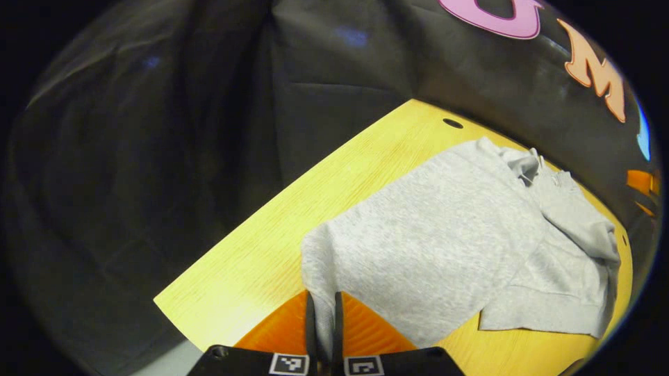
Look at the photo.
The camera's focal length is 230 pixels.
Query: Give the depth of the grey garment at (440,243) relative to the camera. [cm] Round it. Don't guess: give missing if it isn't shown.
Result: It's 17 cm away.
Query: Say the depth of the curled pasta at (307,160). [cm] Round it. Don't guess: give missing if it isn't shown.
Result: missing
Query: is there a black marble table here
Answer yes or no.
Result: No
